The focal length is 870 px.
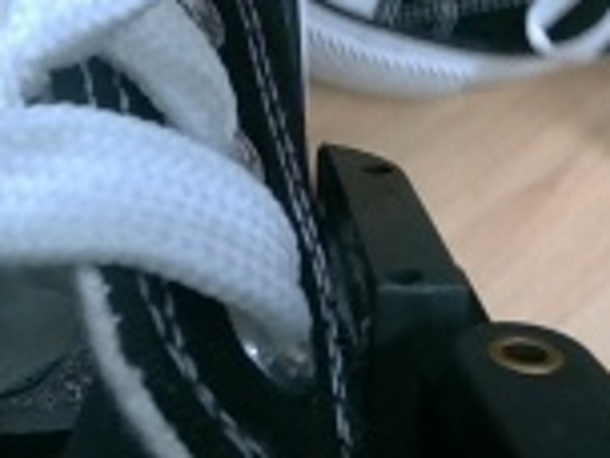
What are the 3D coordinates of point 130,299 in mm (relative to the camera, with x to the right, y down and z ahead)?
(-15, 6, 72)

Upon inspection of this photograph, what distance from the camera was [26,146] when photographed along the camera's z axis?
71 mm

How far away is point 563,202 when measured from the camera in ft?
1.011

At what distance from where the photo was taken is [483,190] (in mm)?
302

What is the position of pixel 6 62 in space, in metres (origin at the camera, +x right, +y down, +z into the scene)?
(-0.027, -0.015, 0.075)

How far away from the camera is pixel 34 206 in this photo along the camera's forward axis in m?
0.069

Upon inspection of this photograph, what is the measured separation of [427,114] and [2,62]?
9.41 inches

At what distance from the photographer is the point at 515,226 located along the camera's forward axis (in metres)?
0.302

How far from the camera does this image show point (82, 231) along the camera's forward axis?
0.070 m

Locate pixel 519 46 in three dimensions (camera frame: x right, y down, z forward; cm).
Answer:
(6.5, -5.6, 27.2)

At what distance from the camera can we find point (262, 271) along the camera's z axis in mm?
76

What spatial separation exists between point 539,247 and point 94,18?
0.812 ft

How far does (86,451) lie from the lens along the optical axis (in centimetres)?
6.7

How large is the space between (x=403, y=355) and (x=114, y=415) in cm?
2.9

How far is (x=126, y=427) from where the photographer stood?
6.9 centimetres
